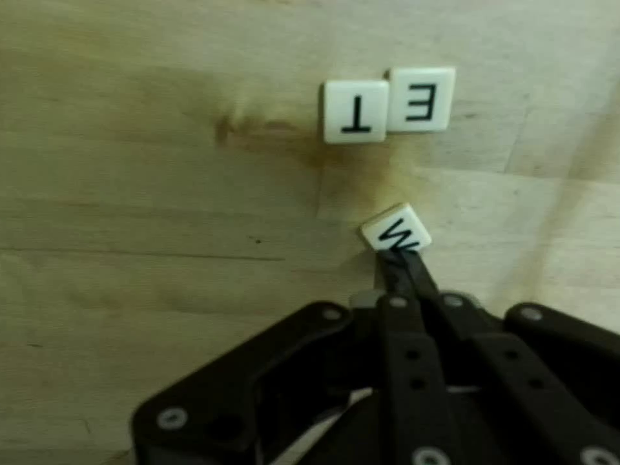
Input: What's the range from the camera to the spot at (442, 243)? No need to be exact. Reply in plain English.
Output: Its depth is about 18 centimetres.
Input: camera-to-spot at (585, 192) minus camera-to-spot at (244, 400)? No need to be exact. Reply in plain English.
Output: Depth difference is 8 centimetres.
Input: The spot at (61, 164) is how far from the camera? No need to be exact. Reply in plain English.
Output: The camera is 15 centimetres from the spot at (61, 164).
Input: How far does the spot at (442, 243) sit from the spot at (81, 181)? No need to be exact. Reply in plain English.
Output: My estimate is 13 centimetres.
